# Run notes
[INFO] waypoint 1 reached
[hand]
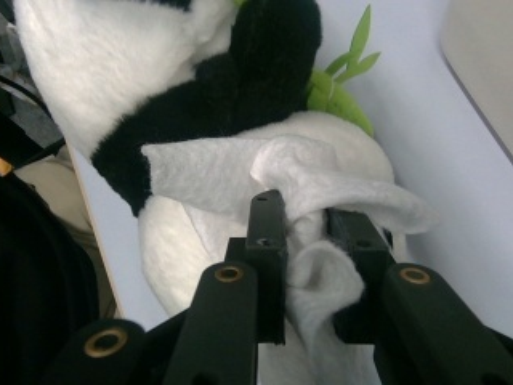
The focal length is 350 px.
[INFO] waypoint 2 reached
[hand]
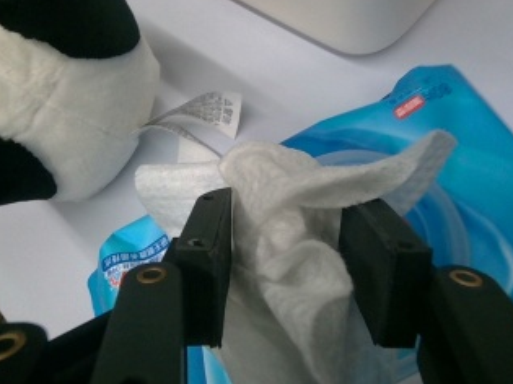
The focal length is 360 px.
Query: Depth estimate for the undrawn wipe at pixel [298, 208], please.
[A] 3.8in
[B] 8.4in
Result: A
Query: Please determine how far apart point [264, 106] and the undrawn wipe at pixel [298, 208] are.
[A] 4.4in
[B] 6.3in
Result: B
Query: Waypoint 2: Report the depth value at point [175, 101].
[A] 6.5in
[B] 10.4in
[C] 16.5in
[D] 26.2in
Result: B
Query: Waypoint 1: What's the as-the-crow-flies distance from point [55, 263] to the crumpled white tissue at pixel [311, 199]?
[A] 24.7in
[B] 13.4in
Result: B
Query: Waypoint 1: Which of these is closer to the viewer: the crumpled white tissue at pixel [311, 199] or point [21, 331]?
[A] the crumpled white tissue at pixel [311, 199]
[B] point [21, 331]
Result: A
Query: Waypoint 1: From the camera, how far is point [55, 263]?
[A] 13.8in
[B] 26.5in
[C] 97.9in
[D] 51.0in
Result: A
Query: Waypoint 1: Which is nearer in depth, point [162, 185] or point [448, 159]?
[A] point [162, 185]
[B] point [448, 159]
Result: A
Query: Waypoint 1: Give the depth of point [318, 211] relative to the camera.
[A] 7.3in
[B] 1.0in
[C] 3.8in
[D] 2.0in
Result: C
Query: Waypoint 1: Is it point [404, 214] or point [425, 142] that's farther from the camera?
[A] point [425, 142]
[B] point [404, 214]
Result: A
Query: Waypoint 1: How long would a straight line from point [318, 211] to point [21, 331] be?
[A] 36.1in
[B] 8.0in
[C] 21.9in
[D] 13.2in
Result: D
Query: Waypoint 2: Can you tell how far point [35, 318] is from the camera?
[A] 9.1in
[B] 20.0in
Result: A
